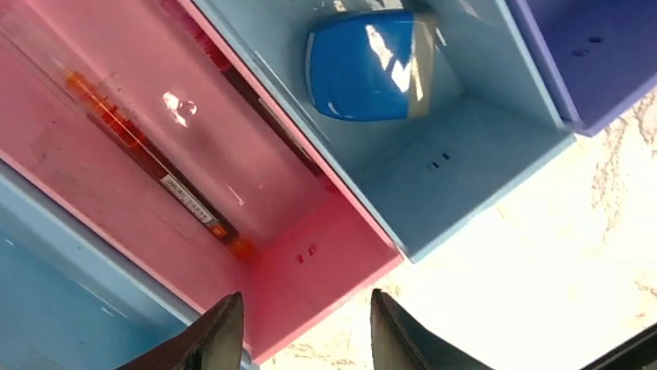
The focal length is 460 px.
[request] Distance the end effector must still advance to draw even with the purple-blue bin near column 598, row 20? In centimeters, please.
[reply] 11.6 cm
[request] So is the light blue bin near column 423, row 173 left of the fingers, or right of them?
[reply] right
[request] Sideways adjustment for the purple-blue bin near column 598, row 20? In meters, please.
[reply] 0.125 m to the right
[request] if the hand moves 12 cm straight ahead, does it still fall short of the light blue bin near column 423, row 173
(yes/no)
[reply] no
